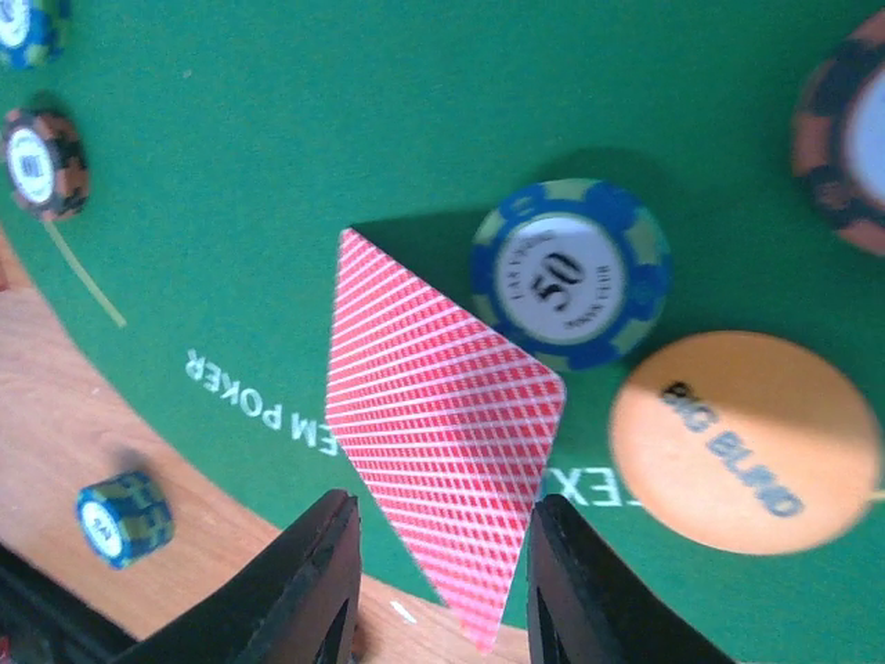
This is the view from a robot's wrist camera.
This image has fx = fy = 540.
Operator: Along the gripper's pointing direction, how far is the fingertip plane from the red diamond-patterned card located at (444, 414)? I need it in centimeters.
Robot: 3.6 centimeters more.
